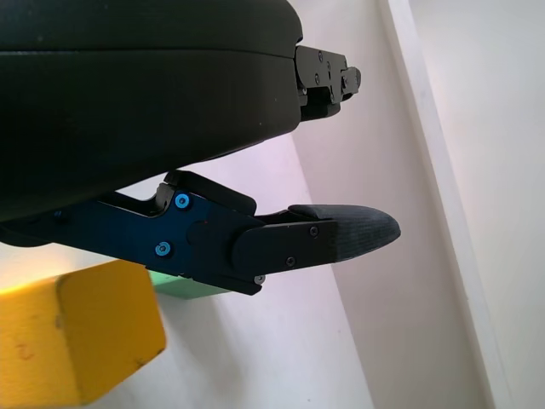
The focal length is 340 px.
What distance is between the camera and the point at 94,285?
11.0cm

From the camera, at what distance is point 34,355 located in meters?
0.101

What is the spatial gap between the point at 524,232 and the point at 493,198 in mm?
67

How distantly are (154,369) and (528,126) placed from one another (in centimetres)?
55.3

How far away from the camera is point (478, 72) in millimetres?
482

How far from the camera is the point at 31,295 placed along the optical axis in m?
0.099

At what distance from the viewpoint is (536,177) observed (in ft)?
1.575

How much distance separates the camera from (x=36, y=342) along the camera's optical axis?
10.0 cm

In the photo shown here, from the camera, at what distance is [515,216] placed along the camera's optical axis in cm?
50.2

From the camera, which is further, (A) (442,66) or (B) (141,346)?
(A) (442,66)

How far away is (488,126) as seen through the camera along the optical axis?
0.492m

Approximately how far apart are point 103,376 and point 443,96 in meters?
0.555

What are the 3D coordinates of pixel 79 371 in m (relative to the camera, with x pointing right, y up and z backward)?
(-0.058, -0.051, -0.099)

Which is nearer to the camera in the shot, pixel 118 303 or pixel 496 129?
pixel 118 303

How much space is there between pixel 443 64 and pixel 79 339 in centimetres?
56.4

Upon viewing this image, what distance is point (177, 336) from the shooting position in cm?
22.3

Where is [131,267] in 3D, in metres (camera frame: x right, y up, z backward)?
(-0.054, -0.026, -0.129)

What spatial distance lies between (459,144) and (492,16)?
0.178m

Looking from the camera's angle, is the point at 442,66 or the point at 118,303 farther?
the point at 442,66

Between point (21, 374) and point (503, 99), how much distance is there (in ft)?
1.937

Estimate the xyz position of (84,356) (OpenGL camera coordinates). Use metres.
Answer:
(-0.058, -0.048, -0.102)
